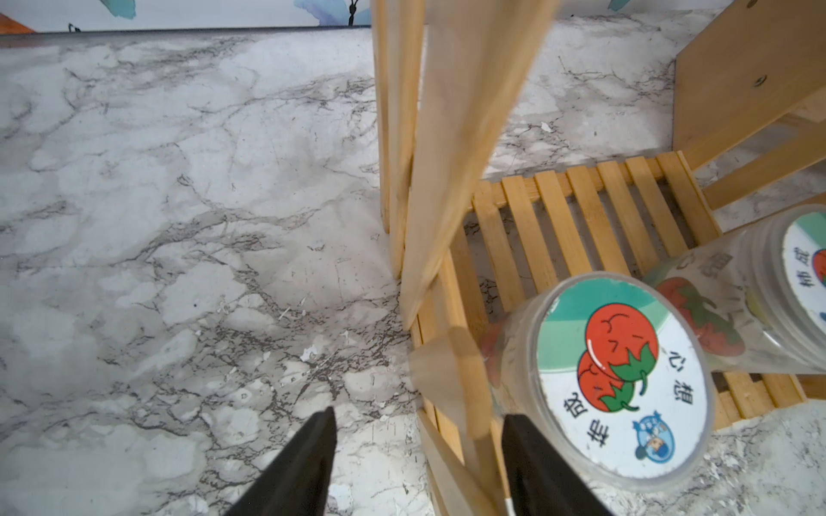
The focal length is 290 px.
find the forward offset of the jar at x=744, y=285 from the fingertips along the approach axis
=> Approx. 7 cm.
how to center the jaws on the jar at x=744, y=285? left or right, up or down, how much
=> 18 cm right / 1 cm up.
